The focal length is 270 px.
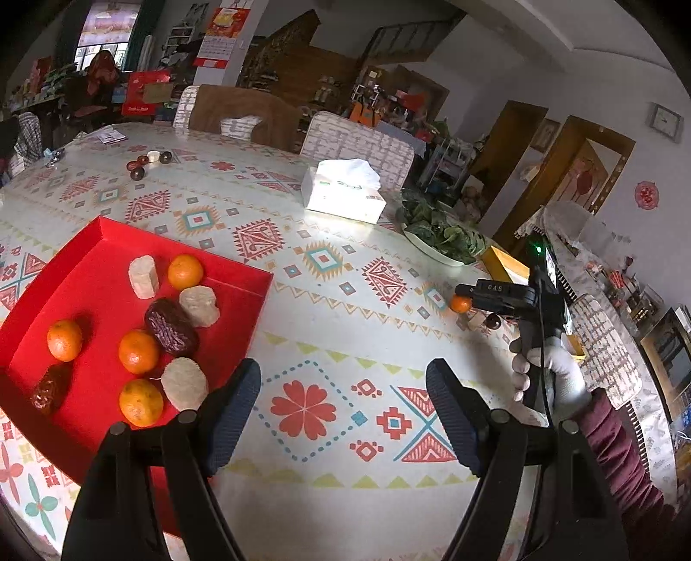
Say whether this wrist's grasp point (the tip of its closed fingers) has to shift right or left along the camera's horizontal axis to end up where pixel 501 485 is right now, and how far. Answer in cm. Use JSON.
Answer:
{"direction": "right", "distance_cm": 3.9}

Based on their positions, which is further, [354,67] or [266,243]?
[354,67]

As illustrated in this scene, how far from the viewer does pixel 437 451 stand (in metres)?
0.205

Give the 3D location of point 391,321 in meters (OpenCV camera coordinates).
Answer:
(0.056, 0.036, 0.310)

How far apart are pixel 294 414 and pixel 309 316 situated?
10.6 centimetres

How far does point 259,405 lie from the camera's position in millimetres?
184

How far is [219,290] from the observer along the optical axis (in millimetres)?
240

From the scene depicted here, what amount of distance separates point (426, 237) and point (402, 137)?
250.2 cm

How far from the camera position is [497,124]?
2759 mm

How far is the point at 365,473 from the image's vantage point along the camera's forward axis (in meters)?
0.172

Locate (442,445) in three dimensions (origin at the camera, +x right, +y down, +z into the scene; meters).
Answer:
(0.094, 0.148, 0.211)

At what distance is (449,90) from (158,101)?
13.812ft

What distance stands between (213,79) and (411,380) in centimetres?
266.9

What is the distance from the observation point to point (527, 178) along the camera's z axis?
6.936 feet

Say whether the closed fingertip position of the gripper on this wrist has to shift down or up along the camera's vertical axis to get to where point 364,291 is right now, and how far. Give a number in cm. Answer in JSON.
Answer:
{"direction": "up", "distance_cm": 3.5}

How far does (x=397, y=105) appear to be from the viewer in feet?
7.959

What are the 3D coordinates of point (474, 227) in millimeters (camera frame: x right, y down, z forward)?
(1607, -789, 2936)

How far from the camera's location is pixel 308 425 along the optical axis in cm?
18.7

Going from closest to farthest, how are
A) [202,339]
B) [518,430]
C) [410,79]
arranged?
1. [518,430]
2. [202,339]
3. [410,79]

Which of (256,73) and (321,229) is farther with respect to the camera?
(256,73)

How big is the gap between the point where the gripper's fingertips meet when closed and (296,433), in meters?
0.095

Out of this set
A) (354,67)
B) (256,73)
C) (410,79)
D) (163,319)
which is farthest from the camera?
(410,79)

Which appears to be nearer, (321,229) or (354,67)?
(321,229)

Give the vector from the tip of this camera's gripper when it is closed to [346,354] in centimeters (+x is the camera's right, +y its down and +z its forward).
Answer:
(0.3, 2.6, 12.1)

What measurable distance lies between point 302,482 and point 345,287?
22.3 centimetres

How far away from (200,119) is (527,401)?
1.083 metres

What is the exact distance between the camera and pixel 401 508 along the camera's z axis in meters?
0.156
